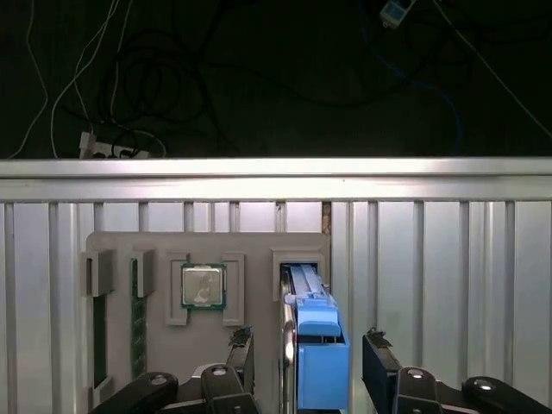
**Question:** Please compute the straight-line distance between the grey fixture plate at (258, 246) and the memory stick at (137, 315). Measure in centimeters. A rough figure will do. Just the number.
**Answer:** 11

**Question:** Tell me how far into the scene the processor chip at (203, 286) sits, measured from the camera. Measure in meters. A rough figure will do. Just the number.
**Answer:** 0.27

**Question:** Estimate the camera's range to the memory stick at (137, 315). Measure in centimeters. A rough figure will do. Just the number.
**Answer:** 27

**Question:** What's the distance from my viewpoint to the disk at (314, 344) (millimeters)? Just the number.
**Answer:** 137

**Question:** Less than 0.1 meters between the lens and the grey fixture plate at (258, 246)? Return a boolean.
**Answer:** false

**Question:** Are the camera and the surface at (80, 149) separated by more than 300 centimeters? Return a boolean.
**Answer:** false

